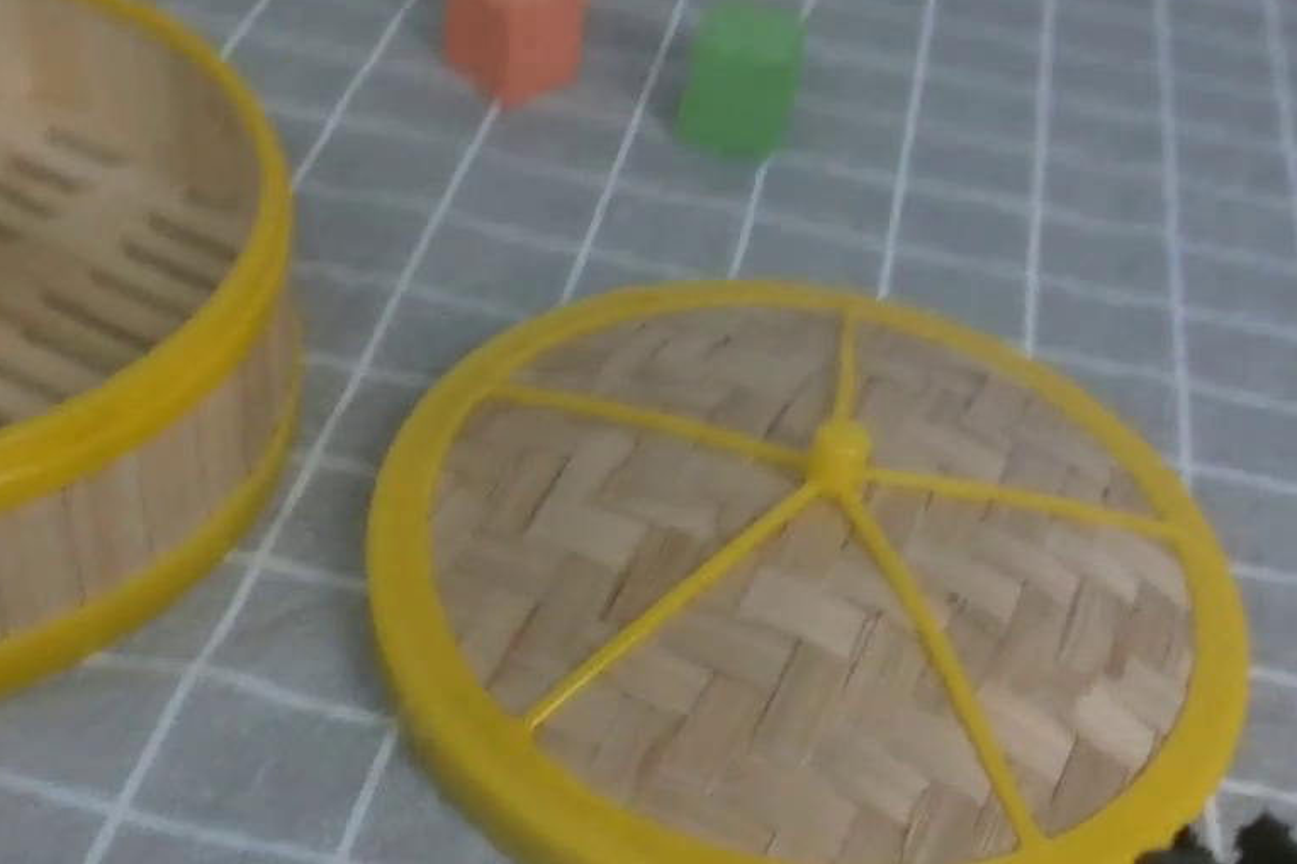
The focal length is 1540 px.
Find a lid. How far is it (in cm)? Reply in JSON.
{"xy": [814, 639], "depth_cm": 36.1}
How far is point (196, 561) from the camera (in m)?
0.385
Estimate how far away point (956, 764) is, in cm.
34.7
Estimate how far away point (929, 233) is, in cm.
54.6
